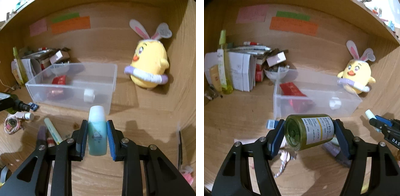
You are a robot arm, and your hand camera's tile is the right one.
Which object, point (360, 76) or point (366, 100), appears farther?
point (366, 100)

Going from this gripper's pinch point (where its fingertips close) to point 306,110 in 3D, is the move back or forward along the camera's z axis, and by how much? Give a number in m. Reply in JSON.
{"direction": "forward", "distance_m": 0.102}

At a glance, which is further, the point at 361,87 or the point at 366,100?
the point at 366,100

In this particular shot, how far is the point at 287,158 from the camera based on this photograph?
15.4cm

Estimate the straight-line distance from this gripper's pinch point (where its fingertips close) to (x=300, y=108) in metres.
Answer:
0.095

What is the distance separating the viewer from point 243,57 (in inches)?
8.58

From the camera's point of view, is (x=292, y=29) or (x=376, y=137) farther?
(x=292, y=29)

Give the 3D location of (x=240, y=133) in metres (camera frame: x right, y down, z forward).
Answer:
(-0.146, 0.083, 0.171)

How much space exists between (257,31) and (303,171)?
497 millimetres

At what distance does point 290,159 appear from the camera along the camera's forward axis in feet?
0.515

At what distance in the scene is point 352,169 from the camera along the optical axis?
0.127 ft

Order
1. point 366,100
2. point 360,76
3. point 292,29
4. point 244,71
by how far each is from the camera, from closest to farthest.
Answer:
point 244,71
point 292,29
point 360,76
point 366,100

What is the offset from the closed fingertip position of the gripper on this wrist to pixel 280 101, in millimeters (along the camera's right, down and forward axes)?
(-57, -27, 64)

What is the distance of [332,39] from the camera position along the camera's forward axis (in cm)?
36.7

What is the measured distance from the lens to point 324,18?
29.5 centimetres

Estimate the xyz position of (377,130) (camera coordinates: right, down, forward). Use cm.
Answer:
(18.4, 8.1, 16.2)

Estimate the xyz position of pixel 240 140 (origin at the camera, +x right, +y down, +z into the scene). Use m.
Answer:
(-0.140, 0.094, 0.156)

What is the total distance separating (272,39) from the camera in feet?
1.090

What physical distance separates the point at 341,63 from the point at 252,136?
20.25 inches

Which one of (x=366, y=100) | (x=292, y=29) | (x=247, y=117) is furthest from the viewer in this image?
(x=366, y=100)

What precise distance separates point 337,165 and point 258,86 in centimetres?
35.7

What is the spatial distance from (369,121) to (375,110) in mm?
260

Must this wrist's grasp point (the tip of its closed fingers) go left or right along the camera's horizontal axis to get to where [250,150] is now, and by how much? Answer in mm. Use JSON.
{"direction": "left", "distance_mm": 57}

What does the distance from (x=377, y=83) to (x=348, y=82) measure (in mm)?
173

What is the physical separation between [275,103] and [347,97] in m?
0.261

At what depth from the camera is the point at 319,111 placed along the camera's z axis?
24.3 centimetres

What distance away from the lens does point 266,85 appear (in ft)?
1.136
